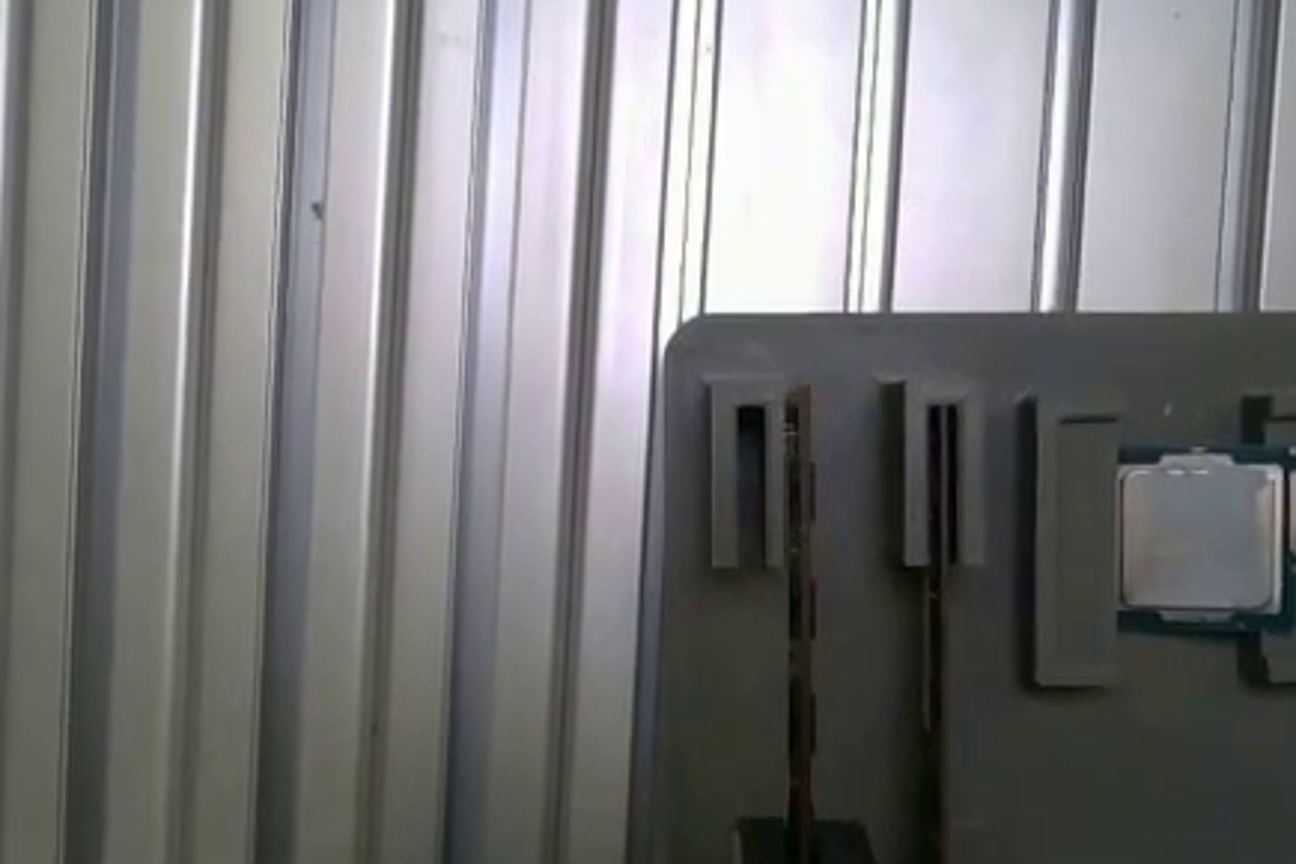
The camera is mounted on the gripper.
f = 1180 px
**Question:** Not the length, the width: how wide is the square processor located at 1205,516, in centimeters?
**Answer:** The estimated width of the square processor located at 1205,516 is 3.3 centimeters.

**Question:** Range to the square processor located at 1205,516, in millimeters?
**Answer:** Looking through the camera, the square processor located at 1205,516 is about 231 millimeters away.

